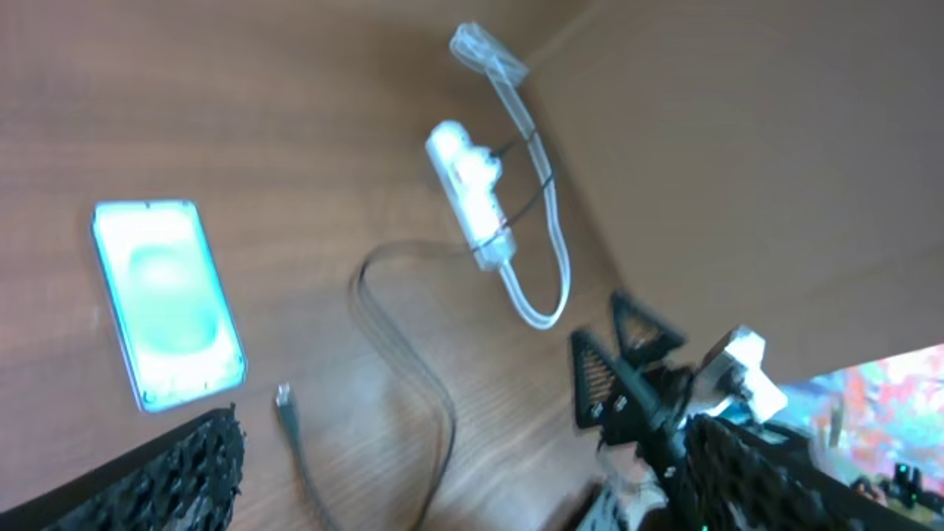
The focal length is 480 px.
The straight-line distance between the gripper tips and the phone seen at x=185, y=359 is 319 mm.
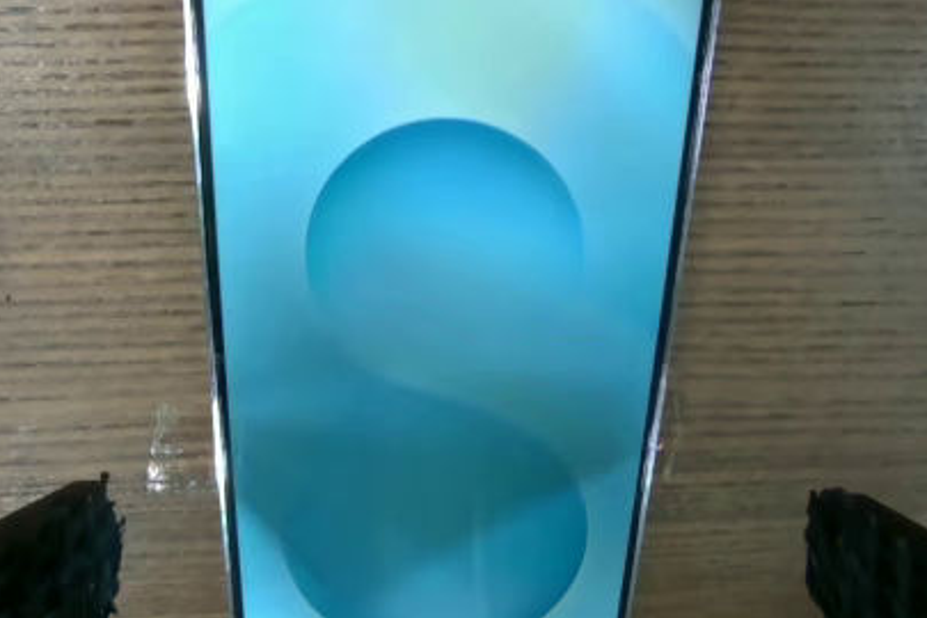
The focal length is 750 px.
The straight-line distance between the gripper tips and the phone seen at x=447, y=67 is 62 mm.
